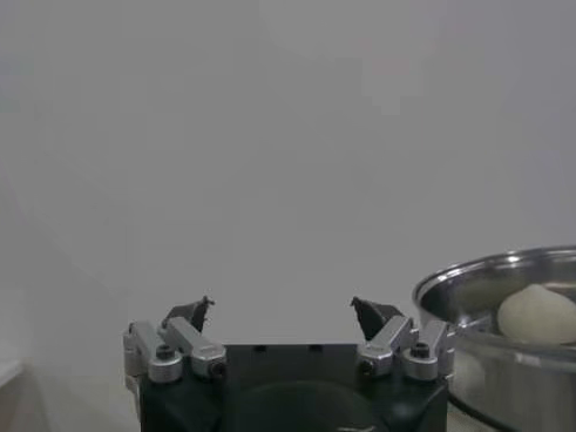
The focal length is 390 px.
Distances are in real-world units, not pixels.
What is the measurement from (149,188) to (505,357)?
0.531 m

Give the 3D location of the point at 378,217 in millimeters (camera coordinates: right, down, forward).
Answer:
(150, 3, 658)

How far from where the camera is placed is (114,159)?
60.9cm

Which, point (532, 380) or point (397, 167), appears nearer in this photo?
point (532, 380)

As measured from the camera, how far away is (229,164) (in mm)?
627

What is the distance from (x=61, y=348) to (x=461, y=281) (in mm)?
634

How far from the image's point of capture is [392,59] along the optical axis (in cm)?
62.9

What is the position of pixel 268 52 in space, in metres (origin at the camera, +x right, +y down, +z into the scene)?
(-0.032, -0.260, 0.613)

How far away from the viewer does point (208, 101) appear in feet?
2.012

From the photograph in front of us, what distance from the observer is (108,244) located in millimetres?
623

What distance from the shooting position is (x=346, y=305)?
26.48 inches

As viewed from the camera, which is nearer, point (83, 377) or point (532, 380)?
point (532, 380)

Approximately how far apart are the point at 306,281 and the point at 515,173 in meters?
0.390

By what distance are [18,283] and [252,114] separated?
0.485 metres

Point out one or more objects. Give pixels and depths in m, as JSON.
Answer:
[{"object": "steamer", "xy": [517, 351], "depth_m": 0.263}]

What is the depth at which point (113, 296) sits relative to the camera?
0.633m

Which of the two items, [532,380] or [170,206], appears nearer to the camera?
[532,380]

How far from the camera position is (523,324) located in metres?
0.411
